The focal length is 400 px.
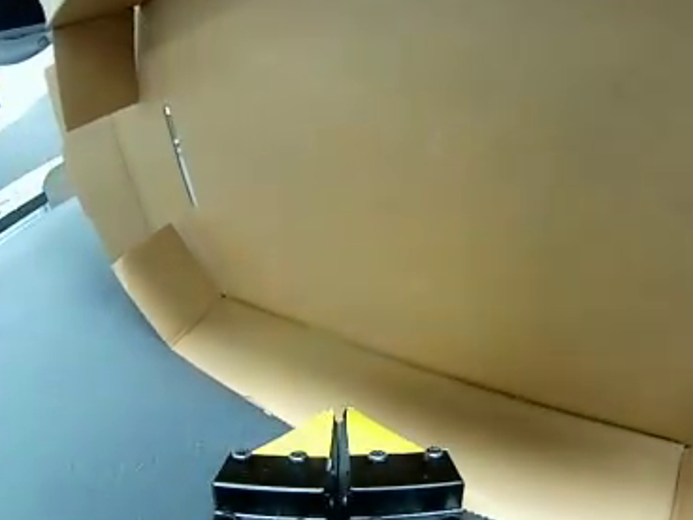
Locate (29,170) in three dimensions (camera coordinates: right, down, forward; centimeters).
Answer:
(-213.7, -63.2, 199.8)

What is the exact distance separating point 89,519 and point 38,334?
0.493 feet

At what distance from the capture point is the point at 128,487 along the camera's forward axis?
0.09m

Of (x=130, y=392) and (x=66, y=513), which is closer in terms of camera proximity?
(x=66, y=513)

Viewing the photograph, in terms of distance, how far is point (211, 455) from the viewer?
10.3 centimetres

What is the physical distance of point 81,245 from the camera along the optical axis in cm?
30.2

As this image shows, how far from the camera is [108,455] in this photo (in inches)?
4.12

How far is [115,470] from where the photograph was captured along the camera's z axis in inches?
3.88

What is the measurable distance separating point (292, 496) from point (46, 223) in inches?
22.54

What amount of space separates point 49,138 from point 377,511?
3112 mm

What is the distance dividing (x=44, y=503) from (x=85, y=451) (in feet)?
0.09

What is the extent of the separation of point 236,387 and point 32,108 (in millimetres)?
3321

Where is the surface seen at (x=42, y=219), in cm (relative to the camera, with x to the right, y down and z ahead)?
(-46.7, -6.8, 47.7)

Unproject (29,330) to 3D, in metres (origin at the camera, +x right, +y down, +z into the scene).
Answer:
(-0.200, 0.042, 0.188)

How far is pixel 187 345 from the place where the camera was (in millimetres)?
151

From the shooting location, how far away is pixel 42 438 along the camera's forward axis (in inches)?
4.40

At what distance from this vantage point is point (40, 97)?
221.4 cm

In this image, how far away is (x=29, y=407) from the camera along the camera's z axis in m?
0.13

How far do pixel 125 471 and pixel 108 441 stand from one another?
18 mm
